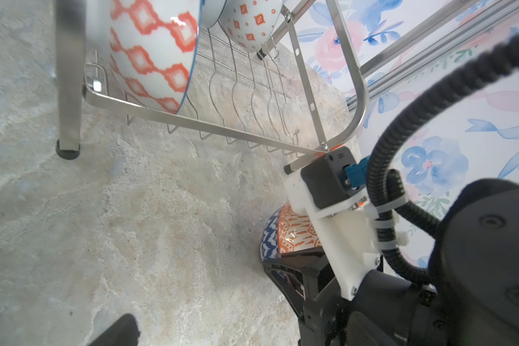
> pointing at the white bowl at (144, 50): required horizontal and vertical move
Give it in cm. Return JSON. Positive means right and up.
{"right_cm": -5.7, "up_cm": 10.2}
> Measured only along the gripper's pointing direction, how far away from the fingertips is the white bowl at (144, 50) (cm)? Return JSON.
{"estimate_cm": 8.5}
